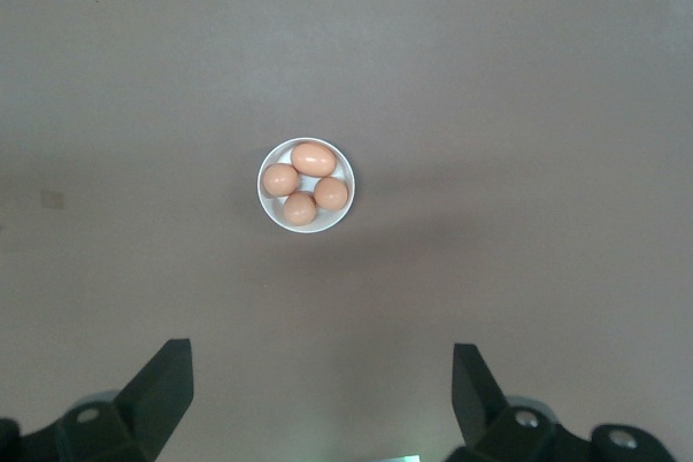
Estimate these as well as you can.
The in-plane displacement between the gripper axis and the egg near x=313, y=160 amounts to 4 centimeters left and 5 centimeters up.
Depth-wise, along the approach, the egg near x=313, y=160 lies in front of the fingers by 39 centimeters.
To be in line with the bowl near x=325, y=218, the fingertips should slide 2 centimeters left.
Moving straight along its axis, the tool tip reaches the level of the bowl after 40 centimeters.
